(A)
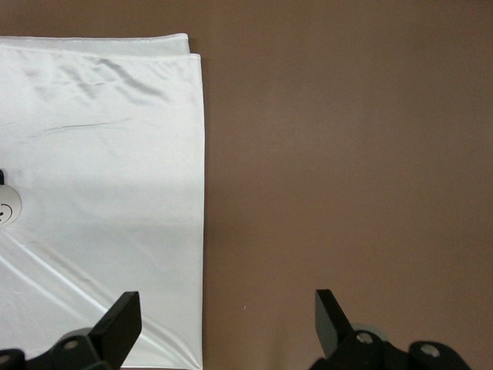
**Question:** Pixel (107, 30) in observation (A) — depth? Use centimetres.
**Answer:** 57.8

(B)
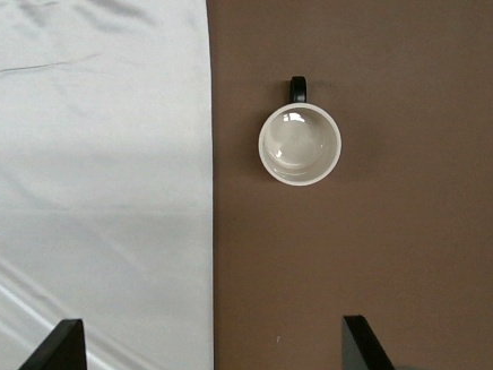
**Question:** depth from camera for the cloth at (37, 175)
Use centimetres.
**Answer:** 60.4

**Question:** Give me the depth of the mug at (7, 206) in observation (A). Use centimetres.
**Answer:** 57.6

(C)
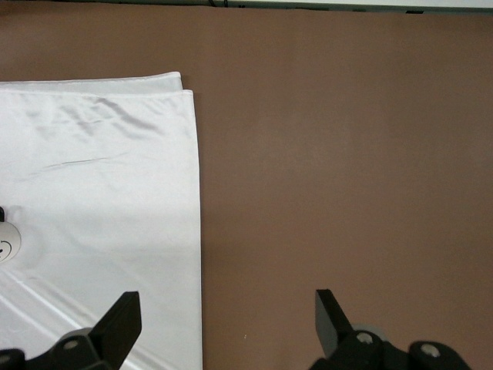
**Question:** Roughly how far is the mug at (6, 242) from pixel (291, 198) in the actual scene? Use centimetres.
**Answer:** 58.4

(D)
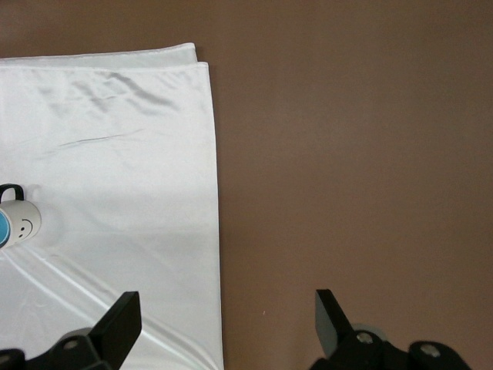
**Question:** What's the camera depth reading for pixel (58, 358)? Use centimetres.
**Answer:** 9.7

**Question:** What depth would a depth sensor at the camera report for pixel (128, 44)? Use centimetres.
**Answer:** 59.2

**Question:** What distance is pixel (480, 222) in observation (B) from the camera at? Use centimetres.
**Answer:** 59.2

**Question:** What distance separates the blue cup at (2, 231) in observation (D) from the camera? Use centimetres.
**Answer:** 53.5

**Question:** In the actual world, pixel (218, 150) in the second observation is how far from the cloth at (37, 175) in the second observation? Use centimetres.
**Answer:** 25.6

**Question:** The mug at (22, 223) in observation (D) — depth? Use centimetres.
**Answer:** 57.8

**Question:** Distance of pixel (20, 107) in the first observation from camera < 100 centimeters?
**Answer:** yes

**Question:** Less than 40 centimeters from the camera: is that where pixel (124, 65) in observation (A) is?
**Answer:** no

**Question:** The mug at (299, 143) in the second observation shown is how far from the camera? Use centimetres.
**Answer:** 58.1

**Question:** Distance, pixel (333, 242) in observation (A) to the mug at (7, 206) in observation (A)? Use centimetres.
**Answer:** 66.2

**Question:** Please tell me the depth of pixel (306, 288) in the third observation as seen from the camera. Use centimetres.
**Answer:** 64.3

